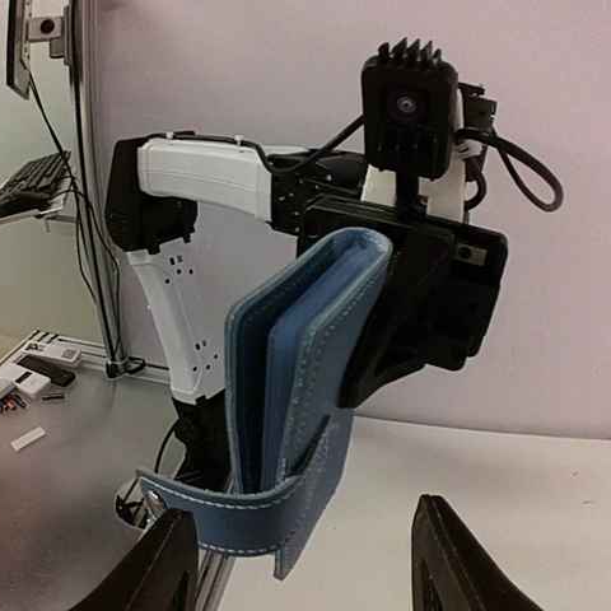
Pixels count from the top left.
**What is the separation between the fingertips and the blue card holder seen at <293, 331>? Write numbers in words.**
five centimetres

